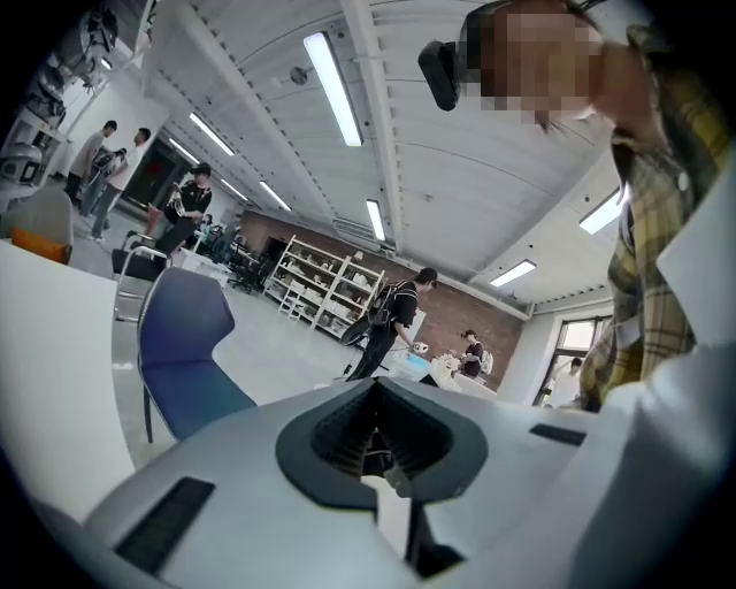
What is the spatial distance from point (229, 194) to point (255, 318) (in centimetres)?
451.2

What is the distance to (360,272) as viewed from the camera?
435.8 cm

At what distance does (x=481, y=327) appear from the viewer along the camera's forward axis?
3.910m

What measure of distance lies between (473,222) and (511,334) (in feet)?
10.728

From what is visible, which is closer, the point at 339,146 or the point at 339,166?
the point at 339,146

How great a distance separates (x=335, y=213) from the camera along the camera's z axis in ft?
14.309

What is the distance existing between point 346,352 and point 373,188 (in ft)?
10.532

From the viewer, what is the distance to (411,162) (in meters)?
1.904

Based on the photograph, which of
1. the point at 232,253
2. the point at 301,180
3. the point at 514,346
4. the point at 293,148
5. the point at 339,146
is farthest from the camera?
the point at 232,253

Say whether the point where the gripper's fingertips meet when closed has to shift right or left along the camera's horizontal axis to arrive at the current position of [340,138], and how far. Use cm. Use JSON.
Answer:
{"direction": "left", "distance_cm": 43.0}

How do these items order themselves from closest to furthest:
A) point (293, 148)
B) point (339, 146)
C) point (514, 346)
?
1. point (339, 146)
2. point (293, 148)
3. point (514, 346)

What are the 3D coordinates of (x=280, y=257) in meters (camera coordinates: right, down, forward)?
(-2.581, -1.015, 4.534)

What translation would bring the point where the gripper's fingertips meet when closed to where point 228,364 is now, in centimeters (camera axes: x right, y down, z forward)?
(-130.9, 59.7, 114.3)

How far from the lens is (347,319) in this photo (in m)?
3.962

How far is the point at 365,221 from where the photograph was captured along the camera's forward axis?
4071 mm

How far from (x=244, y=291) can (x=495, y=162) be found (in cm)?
528.8

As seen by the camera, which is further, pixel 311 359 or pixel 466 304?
pixel 466 304

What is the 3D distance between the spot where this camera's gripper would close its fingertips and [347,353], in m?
3.613

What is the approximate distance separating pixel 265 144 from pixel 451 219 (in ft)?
12.379

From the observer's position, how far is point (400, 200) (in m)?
2.748

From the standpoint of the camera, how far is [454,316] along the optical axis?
406.8 cm

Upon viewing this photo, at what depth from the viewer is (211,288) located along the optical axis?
2.068ft

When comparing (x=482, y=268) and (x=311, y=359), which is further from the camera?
(x=482, y=268)

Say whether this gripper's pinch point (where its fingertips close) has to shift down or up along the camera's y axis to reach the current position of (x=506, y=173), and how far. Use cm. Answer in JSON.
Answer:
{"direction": "up", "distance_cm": 133.2}

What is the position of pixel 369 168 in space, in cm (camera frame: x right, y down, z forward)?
(-2.3, -191.0, 233.0)

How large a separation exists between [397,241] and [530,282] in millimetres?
2992

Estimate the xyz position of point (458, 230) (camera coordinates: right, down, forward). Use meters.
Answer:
(1.513, -1.085, 2.742)
